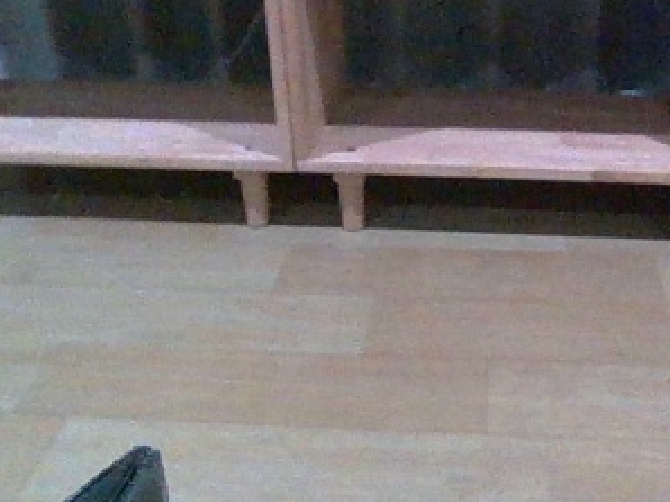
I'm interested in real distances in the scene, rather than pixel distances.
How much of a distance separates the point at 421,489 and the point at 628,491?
0.190m

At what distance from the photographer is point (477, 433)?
2.868 ft

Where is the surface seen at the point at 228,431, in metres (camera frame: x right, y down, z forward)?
(-0.104, 0.179, 0.905)

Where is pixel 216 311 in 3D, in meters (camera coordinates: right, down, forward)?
(-0.137, 0.073, 1.091)

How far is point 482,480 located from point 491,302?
0.975ft

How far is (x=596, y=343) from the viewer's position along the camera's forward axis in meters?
0.980

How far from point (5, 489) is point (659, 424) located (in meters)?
0.623

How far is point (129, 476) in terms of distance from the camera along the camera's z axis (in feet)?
0.312

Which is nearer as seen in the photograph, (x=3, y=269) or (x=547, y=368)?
(x=547, y=368)

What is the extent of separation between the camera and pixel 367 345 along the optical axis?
1.010m

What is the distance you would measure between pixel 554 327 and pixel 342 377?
252 millimetres

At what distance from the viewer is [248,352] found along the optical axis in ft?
3.342

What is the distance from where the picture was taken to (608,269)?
1.113 metres

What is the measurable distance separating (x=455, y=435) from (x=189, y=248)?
20.04 inches

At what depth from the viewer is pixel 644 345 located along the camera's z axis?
96.8cm

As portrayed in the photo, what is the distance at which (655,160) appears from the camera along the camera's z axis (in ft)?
3.758

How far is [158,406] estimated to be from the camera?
94.7cm

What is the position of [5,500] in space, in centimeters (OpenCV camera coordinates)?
(-29.3, 22.5, 83.7)

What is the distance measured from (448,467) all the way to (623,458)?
6.64 inches
